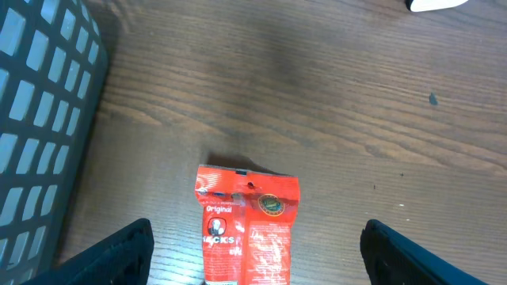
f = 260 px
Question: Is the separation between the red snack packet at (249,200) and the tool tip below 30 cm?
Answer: Yes.

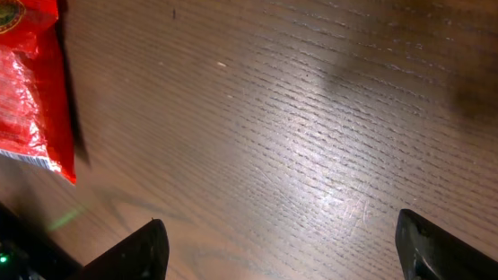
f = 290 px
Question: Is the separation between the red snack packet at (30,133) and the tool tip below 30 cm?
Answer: Yes.

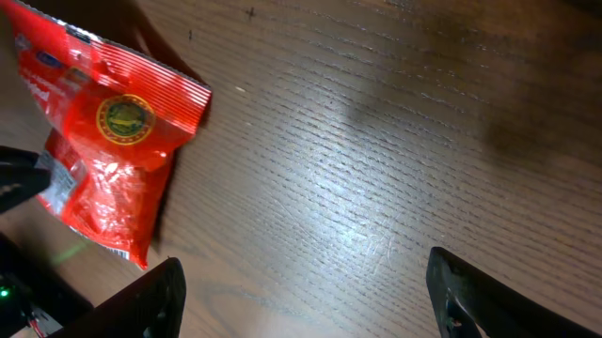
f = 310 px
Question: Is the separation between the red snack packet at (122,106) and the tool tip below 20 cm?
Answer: Yes.

